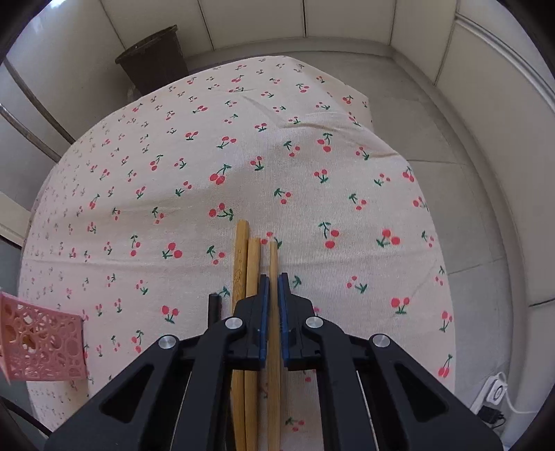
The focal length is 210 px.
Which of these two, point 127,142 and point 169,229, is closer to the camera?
point 169,229

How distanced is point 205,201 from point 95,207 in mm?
134

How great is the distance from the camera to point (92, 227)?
15.8 centimetres

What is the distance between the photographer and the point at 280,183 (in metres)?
0.148

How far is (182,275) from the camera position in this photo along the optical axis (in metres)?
0.133

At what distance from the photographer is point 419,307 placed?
0.349ft

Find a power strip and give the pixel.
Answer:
[494,394]

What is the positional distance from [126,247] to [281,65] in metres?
0.262

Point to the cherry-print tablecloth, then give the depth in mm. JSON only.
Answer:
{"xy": [194, 194], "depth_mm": 147}

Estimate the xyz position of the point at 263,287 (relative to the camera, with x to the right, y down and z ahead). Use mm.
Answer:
(-5, 29, 105)

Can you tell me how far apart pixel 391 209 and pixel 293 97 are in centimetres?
13.6

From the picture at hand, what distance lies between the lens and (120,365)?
111 millimetres

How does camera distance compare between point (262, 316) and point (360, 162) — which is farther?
point (360, 162)

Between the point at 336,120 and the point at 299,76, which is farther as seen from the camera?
the point at 299,76

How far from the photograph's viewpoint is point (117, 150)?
19.0cm

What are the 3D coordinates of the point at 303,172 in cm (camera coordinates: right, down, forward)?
(2.1, -4.1, 15.0)

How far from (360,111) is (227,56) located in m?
0.846

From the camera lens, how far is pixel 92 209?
161 millimetres

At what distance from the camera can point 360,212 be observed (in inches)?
5.35
